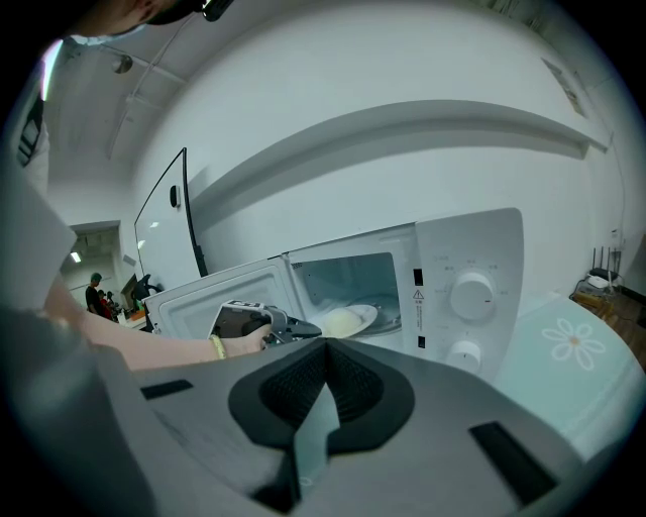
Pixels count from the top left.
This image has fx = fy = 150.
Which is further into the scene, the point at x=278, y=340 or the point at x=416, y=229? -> the point at x=278, y=340
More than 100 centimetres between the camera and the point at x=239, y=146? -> no
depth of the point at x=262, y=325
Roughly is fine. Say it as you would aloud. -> twenty-three centimetres
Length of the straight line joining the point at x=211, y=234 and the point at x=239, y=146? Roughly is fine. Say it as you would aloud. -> sixty-five centimetres
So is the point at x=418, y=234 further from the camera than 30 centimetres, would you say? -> no
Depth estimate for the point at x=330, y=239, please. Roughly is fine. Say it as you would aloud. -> twenty-seven centimetres
